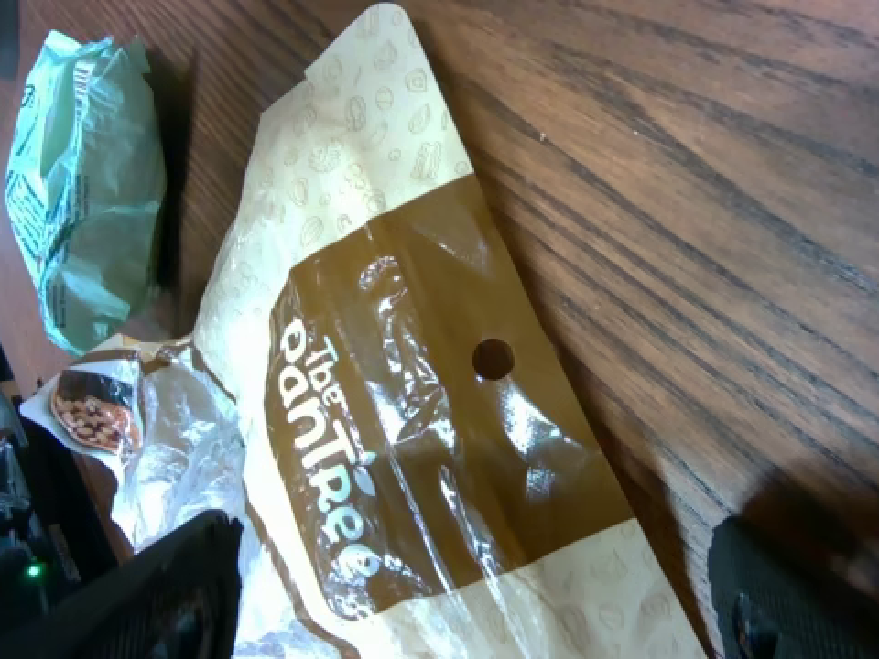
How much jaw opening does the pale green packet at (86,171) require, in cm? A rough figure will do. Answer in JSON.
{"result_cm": 6}
